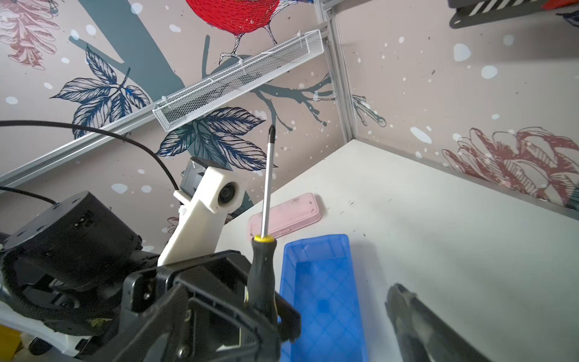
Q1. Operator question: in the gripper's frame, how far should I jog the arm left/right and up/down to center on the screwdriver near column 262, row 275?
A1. Move the gripper 1.8 centimeters to the left and 2.7 centimeters down.

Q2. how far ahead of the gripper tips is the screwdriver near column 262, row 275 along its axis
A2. 3.2 centimeters.

